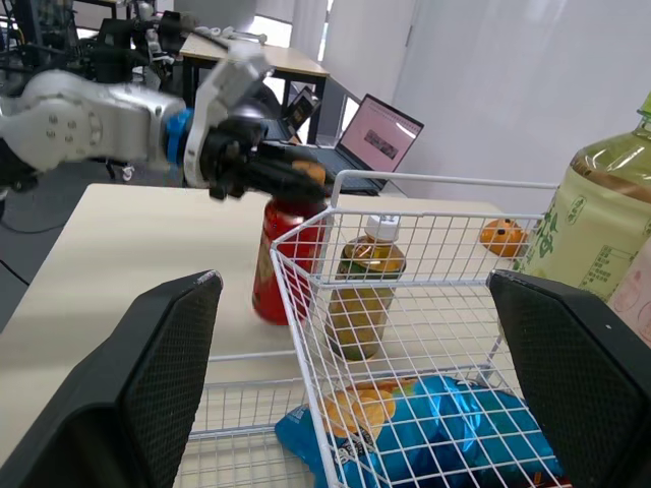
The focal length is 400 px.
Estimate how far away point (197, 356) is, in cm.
8.3
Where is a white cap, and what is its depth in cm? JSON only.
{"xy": [382, 228], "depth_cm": 34.2}
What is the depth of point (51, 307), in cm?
39.7
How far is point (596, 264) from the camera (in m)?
0.18
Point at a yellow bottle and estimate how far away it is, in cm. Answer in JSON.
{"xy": [371, 256], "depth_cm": 35.4}
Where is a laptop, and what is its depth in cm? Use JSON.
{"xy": [380, 134], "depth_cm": 114.0}
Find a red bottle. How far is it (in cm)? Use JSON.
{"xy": [283, 216], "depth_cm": 34.5}
